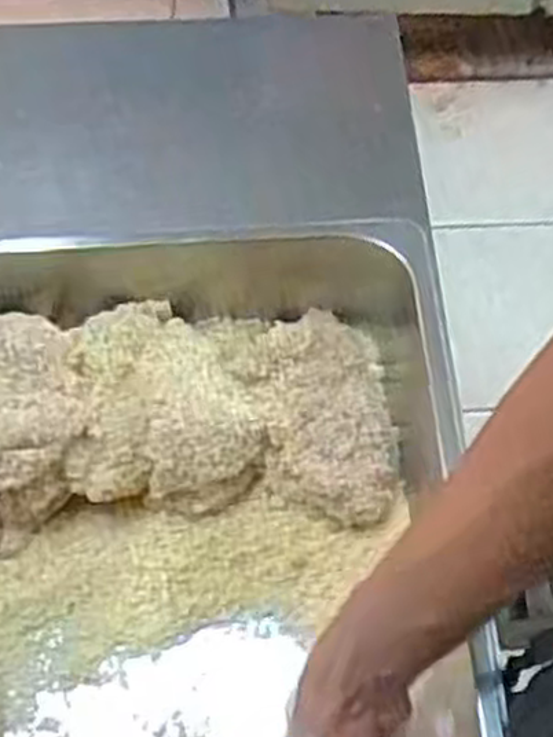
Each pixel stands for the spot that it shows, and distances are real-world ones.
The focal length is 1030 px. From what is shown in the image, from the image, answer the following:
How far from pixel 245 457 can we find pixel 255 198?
456 mm

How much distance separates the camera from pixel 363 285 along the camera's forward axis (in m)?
0.722

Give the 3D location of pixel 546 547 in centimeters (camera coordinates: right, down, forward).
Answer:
(11.9, 7.9, 44.2)

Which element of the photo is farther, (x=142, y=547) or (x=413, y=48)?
(x=413, y=48)

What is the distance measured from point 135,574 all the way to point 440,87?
1674 mm

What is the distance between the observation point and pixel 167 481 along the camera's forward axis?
62.4 centimetres

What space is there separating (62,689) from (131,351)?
0.694 ft

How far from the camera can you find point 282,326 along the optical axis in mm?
668

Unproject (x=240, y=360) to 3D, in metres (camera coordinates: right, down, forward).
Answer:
(-0.023, -0.004, 0.668)

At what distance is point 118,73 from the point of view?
0.906 metres

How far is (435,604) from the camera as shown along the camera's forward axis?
45.3 centimetres

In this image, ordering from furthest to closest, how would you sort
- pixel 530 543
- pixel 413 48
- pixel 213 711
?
pixel 413 48 → pixel 213 711 → pixel 530 543

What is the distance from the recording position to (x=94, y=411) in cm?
63.1

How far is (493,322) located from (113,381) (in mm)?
1297

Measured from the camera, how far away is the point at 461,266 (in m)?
1.814

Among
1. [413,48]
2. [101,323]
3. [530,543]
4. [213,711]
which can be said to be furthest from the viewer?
[413,48]

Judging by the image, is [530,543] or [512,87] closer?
[530,543]

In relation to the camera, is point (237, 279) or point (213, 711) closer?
point (213, 711)

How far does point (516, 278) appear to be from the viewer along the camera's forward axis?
184.4 centimetres

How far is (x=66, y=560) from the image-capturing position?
2.082 feet

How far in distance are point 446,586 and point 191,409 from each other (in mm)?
226

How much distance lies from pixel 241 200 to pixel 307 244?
0.358m

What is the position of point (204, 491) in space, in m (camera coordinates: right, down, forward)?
(-0.044, 0.076, 0.632)
